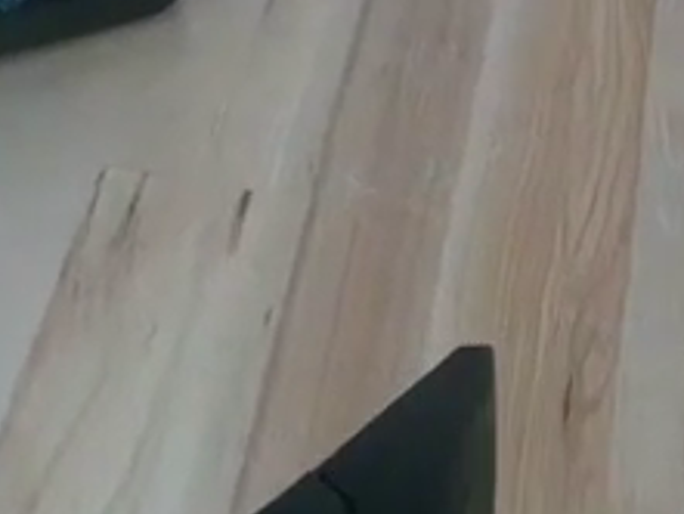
1. camera to the spot at pixel column 567, row 496 distance pls
1) 101.0 cm
2) 21.0 cm
3) 9.6 cm
4) 46.1 cm
2
2. So how far away from us is the spot at pixel column 35, row 413 in this picture?
1) 15.6 cm
2) 23.5 cm
3) 10.4 cm
4) 6.9 cm
2
3. depth from camera for the spot at pixel column 332, row 137
1) 6.3 cm
2) 12.7 cm
3) 25.6 cm
3
4. Which is nearer to the camera, would you say: the spot at pixel column 122, row 10 or the spot at pixel column 496, row 323?
1) the spot at pixel column 122, row 10
2) the spot at pixel column 496, row 323
2
